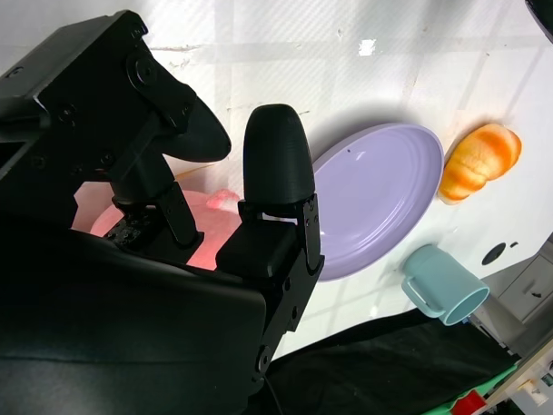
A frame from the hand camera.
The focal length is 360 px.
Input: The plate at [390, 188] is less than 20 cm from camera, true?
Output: No
